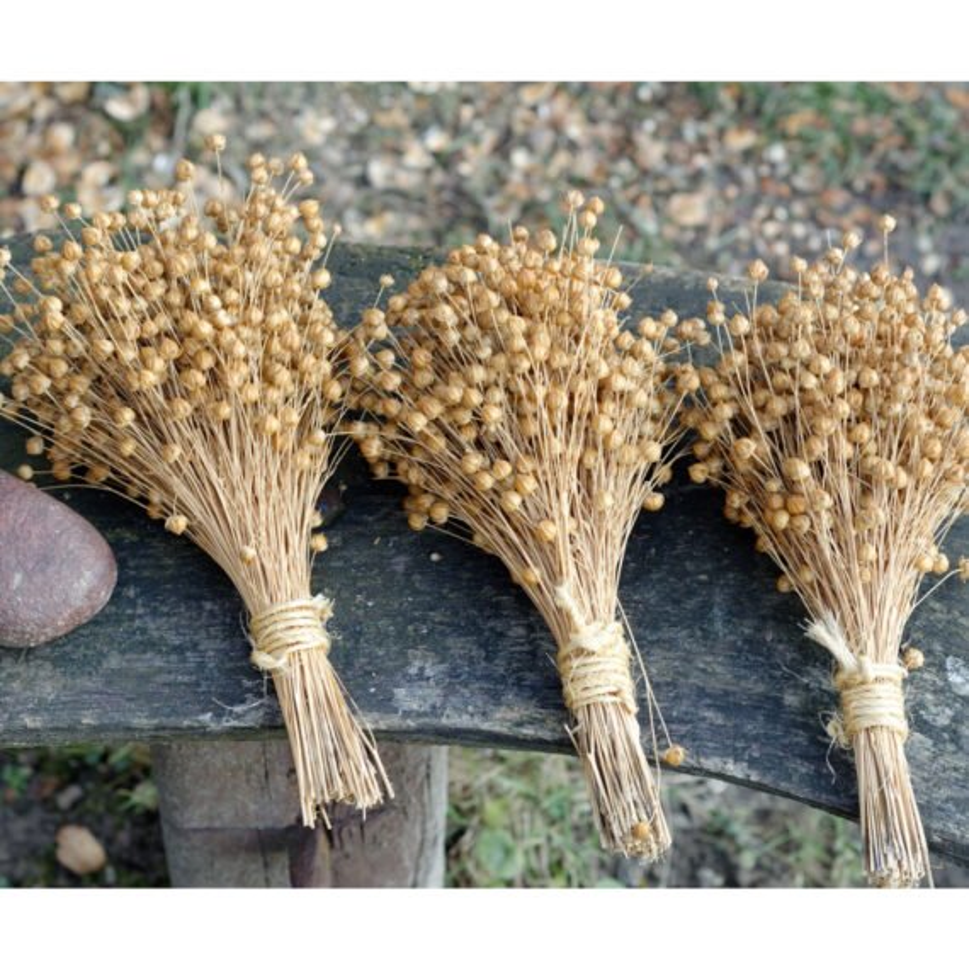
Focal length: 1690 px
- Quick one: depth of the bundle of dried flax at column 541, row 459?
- I'd estimate 592 mm.
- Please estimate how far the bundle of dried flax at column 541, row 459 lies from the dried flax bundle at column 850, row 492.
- 110 mm
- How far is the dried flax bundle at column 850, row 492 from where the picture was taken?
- I'd estimate 598 mm.
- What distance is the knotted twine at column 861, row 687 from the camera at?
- Close to 583 mm.
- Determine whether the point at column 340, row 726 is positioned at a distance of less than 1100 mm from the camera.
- Yes.
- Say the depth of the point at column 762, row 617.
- Somewhere near 620 mm.
